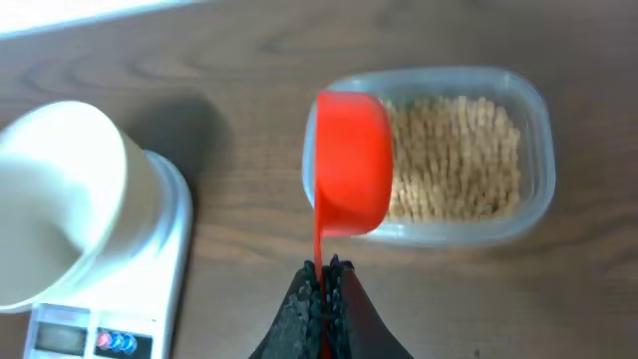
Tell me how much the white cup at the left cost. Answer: Can't tell from the photo.
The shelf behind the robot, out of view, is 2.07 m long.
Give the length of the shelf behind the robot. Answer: 2.07 m
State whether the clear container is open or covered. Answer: Open
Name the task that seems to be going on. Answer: Scooping grains
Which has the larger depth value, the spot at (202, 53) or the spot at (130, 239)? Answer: the spot at (202, 53)
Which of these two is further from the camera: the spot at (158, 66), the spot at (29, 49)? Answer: the spot at (29, 49)
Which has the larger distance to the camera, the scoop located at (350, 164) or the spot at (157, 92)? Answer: the spot at (157, 92)
